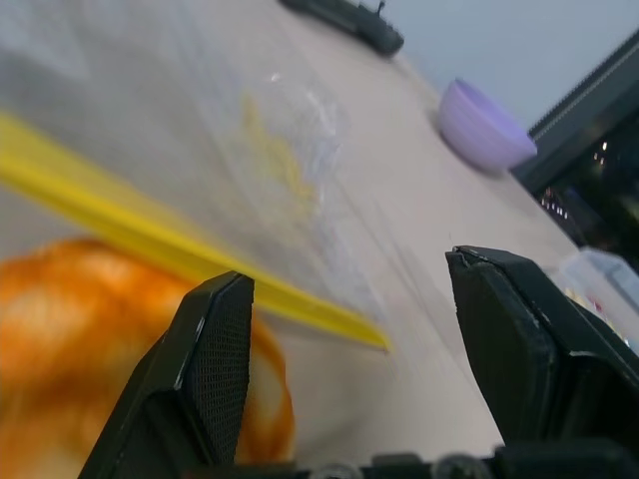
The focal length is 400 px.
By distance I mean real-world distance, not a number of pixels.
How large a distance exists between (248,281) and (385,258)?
0.446 ft

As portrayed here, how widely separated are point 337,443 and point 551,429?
81 millimetres

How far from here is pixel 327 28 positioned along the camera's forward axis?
49.2 cm

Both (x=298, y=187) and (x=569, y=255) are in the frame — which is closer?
(x=298, y=187)

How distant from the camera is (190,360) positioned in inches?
2.50

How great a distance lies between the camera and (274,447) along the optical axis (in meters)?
0.11

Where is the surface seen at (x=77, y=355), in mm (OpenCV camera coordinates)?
(-56, 27, 90)

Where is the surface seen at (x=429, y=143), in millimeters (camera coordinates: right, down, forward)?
(125, -105, 430)

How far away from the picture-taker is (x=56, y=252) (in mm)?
102

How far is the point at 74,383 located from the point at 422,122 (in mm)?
460

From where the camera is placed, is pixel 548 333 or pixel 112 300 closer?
pixel 548 333

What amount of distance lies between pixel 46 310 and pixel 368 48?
21.80 inches

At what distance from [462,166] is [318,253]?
0.32 meters

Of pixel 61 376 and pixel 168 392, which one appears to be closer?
pixel 168 392

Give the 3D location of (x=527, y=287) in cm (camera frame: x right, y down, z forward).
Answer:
(3.7, 0.9, 6.9)

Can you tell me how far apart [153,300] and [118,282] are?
10 millimetres

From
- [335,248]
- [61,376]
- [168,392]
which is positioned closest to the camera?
[168,392]

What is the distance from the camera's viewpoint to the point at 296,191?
0.21 m

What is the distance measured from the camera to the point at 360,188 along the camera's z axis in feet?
0.84

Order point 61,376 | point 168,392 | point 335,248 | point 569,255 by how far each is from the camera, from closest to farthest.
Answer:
point 168,392 → point 61,376 → point 335,248 → point 569,255

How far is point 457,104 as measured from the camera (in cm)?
44.4

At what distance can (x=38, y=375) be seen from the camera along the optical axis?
84mm

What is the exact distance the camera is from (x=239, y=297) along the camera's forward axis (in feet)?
0.30
